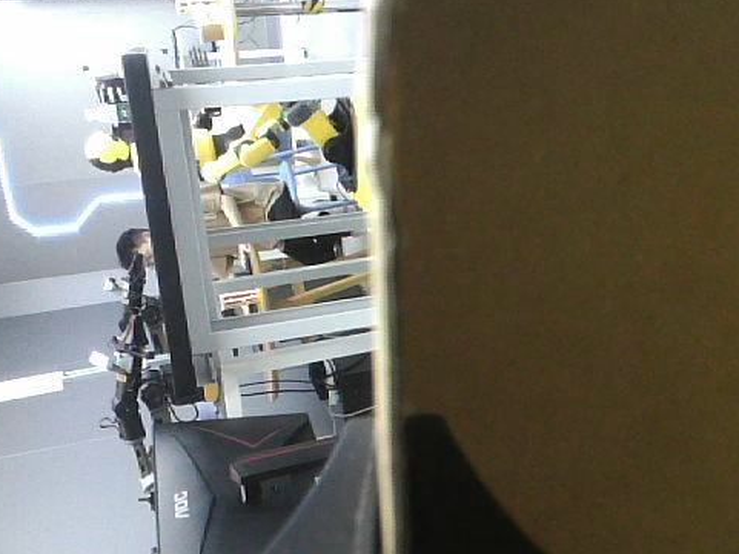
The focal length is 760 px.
Question: For pixel 266,252 and pixel 275,455, how much farther from the camera is the first?
Answer: About 1.57 m further away.

Question: For pixel 265,125 and pixel 165,375, how much farther from the camera is the first?
Answer: About 1.32 m further away.

Question: For pixel 77,419 and pixel 65,505, how much farther from the camera is the first?
Answer: About 0.52 m further away.

Question: Calculate the distance from pixel 265,125 to pixel 65,505.
Answer: About 1.80 m, straight-line.

Question: In this image, is pixel 281,39 over 2 m away from the camera?
Answer: Yes.

